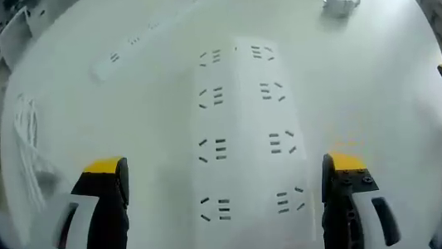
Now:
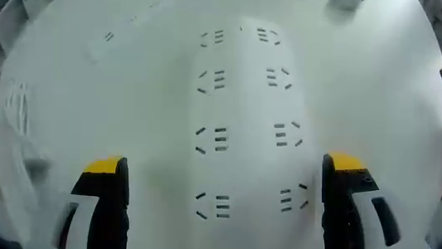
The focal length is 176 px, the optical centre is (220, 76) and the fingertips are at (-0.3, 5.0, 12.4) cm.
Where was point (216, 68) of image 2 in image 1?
[214, 85]
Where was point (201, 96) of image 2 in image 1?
[202, 111]
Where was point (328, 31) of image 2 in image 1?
[321, 41]
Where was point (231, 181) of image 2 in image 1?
[231, 186]
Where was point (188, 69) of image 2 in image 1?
[189, 87]
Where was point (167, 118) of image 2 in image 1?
[170, 132]
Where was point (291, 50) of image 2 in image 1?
[284, 63]
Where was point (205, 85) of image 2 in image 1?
[205, 101]
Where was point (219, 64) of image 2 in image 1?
[217, 81]
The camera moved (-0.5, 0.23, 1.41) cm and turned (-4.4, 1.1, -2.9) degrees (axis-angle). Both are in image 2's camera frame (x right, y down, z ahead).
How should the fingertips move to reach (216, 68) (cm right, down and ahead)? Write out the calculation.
Same point in image 1: (214, 85)
Lens distortion: small
Without the rotation = (214, 85) rotated by (4.4, -1.1, 2.9) degrees = (211, 71)
Disparity in x = 211 − 216 = -5 px, too small to triangulate
Depth by eye ≈ 14.6 cm
Right of the camera = (x − centre x) × depth / focal length = (216 − 220) × 14.6 / 176 = -0.3 cm
Down from the camera = (y − centre y) × depth / focal length = (68 − 76) × 14.6 / 176 = -0.7 cm
From the fingertips = (right, down, depth) − fingertips = (-0.3, -0.7, 14.6) − (-0.3, 5.0, 12.4) = (0.0, -5.7, 2.2) cm
If I closed now, would that point be between the fingertips? no
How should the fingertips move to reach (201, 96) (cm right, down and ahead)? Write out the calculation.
Same point in image 1: (202, 111)
Lens distortion: small
Without the rotation = (202, 111) rotated by (4.4, -1.1, 2.9) degrees = (197, 96)
Disparity in x = 197 − 201 = -4 px, too small to triangulate
Depth by eye ≈ 13.6 cm
Right of the camera = (x − centre x) × depth / focal length = (201 − 220) × 13.6 / 176 = -1.5 cm
Down from the camera = (y − centre y) × depth / focal length = (96 − 76) × 13.6 / 176 = 1.5 cm
From the fingertips = (right, down, depth) − fingertips = (-1.5, 1.5, 13.6) − (-0.3, 5.0, 12.4) = (-1.2, -3.5, 1.2) cm
If I closed now, would that point be between the fingertips? no
